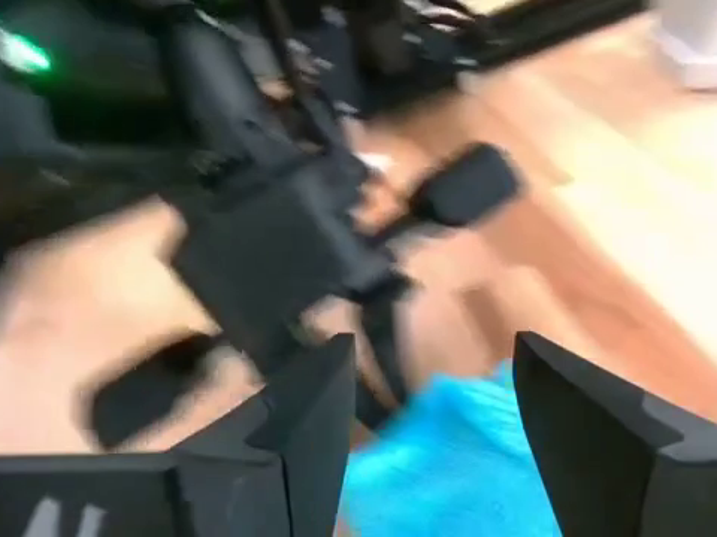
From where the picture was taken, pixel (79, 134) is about 0.13m away.
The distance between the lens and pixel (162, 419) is 0.18m.
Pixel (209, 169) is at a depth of 0.16m.
